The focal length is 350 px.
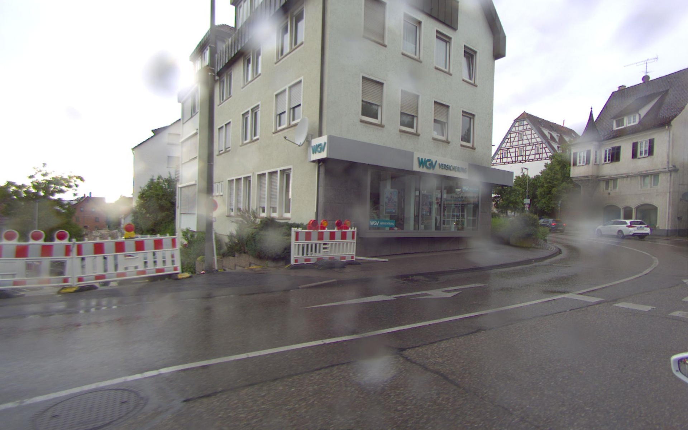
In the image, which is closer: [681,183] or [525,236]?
[525,236]

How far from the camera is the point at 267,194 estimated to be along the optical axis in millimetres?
14843

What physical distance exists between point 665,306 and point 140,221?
37.1 metres

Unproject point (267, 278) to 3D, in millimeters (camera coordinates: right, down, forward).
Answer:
(-2218, 1647, 9912)

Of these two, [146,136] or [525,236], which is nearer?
[525,236]

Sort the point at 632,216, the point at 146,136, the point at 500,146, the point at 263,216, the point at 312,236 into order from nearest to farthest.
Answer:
the point at 312,236 < the point at 263,216 < the point at 632,216 < the point at 146,136 < the point at 500,146

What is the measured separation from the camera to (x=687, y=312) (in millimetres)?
5857

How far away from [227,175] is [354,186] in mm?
10212

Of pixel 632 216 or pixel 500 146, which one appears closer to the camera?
pixel 632 216

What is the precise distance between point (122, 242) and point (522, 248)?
1572 cm

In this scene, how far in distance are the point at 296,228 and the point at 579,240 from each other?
40.2 m

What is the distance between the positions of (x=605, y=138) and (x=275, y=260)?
1547 inches

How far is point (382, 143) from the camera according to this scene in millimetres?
12817

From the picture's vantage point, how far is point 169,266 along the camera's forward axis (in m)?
8.80

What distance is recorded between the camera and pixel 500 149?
6950 centimetres

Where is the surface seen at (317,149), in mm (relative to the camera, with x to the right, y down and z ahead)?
(-905, -2008, 10912)

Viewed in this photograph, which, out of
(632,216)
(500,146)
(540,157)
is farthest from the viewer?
(500,146)

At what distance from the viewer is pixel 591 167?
3708 cm

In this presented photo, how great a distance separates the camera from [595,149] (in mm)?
37187

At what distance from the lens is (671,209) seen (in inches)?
1195

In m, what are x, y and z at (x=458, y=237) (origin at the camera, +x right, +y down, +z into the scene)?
(4.98, 0.84, 15.68)

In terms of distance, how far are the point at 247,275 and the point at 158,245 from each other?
2337 millimetres

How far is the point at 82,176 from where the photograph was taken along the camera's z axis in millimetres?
42951
